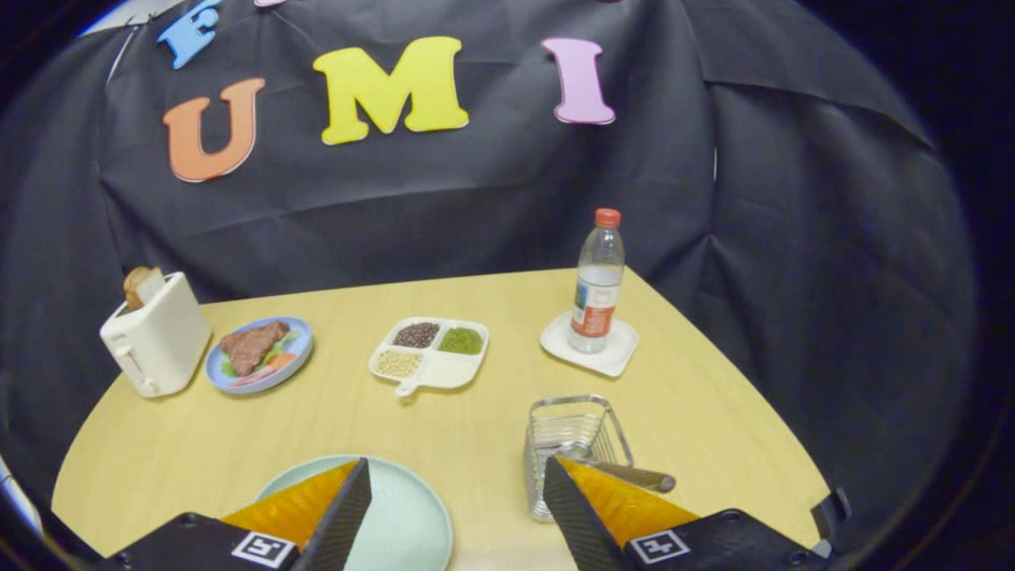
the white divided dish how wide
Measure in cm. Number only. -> 16.4
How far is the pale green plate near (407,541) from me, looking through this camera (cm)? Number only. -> 24.8
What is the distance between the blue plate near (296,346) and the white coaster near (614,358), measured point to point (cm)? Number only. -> 49.4
